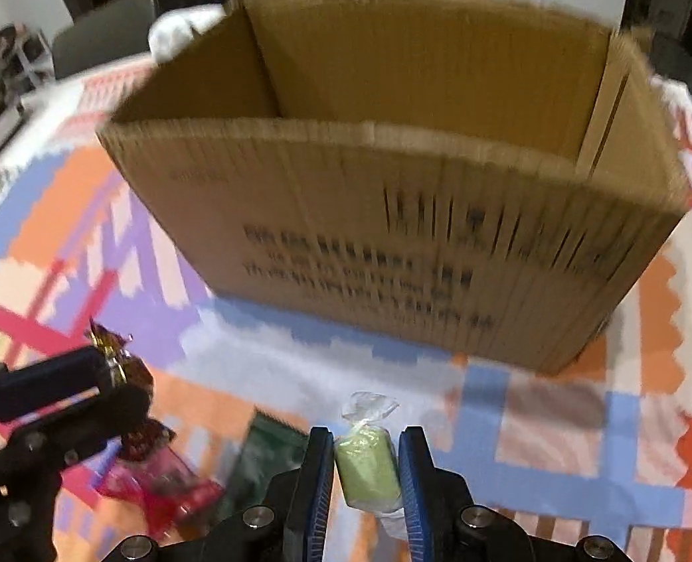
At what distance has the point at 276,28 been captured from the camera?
234mm

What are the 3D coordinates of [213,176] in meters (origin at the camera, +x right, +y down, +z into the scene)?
(-0.053, -0.043, 0.154)

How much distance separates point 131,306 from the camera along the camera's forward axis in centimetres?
29.2

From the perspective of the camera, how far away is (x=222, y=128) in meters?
0.132

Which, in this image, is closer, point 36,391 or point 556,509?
point 36,391

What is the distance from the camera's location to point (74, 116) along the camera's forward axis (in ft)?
1.796

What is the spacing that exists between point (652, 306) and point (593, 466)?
122mm

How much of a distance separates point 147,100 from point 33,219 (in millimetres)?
365

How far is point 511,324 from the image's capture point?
17.5 centimetres

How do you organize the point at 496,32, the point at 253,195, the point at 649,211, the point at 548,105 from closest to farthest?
the point at 649,211, the point at 253,195, the point at 496,32, the point at 548,105

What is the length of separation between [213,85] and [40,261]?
0.292m

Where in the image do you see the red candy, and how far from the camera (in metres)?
(153, 482), 0.189 metres

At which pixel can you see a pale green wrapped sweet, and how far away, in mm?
[367, 469], 106 mm

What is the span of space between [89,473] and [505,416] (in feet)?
0.909

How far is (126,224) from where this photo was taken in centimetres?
34.7

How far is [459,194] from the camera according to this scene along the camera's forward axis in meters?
0.119

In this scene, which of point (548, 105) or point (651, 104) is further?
point (548, 105)

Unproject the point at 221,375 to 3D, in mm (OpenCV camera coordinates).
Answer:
(-80, 59, 248)

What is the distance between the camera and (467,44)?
204 mm
